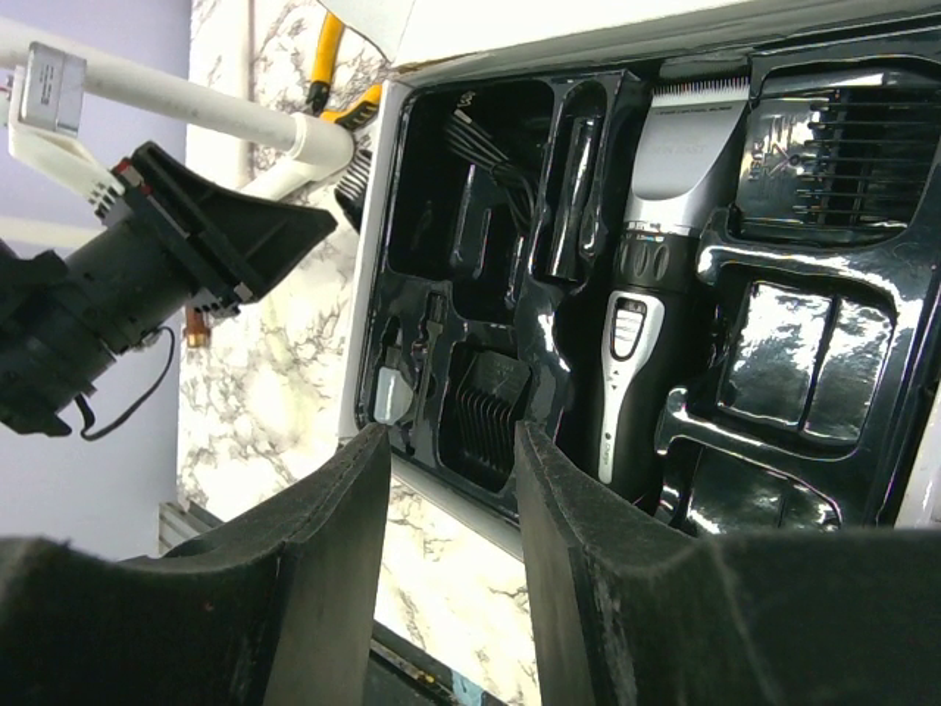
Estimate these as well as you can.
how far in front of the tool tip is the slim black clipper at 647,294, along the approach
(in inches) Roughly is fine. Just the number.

3

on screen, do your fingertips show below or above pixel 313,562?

above

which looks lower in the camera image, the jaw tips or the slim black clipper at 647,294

the jaw tips

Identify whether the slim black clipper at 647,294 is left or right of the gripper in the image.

right

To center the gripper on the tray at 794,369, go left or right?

right

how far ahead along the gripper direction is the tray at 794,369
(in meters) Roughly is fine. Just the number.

0.03

